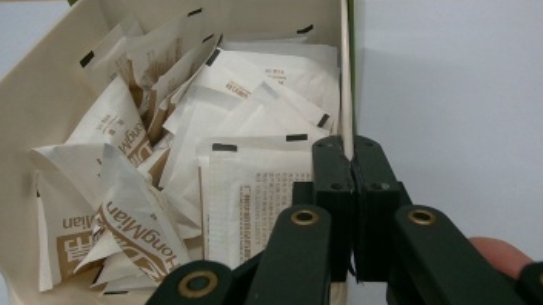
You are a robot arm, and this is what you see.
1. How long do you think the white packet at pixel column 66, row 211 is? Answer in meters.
0.045 meters
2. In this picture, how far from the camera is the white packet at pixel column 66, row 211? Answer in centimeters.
15.0 centimeters
